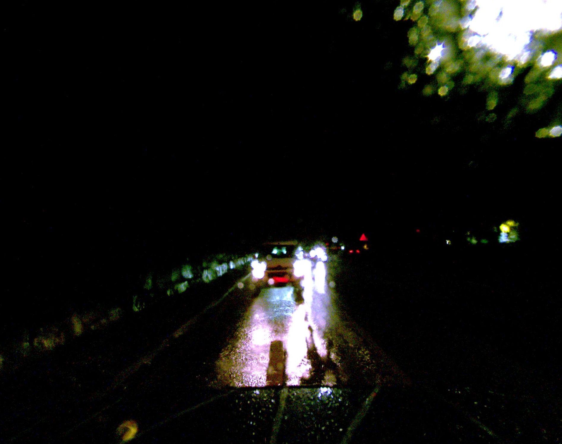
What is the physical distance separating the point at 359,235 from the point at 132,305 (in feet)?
85.3

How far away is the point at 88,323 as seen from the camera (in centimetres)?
404

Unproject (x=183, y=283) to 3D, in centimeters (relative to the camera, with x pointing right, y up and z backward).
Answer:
(-289, -183, -798)

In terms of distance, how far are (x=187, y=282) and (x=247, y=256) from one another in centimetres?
1410

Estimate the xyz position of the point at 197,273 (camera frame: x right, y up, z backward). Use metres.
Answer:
(-2.85, -1.77, -9.25)

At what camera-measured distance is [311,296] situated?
8928 mm

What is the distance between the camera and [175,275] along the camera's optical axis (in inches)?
296

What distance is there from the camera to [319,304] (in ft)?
24.8

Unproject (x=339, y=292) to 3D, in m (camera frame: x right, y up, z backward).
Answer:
(2.06, -2.46, -9.28)

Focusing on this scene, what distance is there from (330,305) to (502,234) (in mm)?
81241

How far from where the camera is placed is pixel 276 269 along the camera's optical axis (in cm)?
892

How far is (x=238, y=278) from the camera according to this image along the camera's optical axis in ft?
42.1

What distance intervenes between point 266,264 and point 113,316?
5320 millimetres

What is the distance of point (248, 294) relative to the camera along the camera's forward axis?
923 cm

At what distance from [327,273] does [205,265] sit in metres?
7.83

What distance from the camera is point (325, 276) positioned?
13.9 meters

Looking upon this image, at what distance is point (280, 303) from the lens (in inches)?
321

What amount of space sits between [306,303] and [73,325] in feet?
17.8
